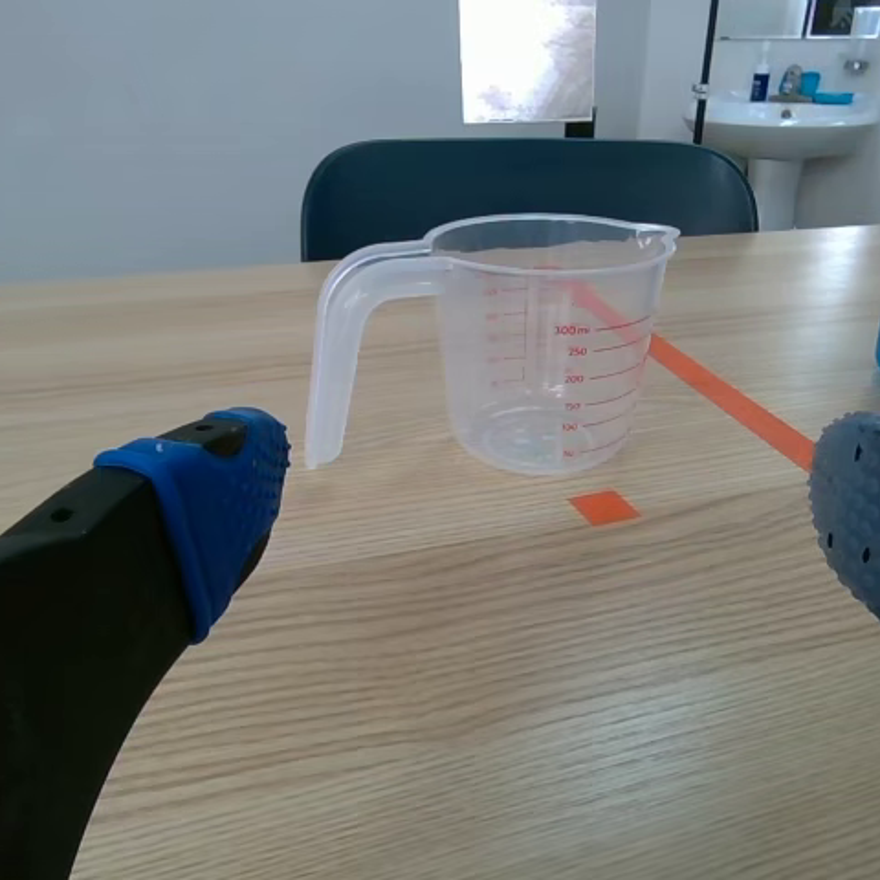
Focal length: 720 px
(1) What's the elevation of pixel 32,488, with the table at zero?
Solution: 0mm.
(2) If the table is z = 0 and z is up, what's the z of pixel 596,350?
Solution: 57mm.
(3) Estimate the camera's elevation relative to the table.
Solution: 153mm.
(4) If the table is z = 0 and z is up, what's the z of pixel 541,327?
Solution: 67mm.
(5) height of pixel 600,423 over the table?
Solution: 23mm.
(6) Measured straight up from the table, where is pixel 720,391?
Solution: 0mm.
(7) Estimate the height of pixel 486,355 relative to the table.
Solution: 54mm.
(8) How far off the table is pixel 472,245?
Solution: 82mm.
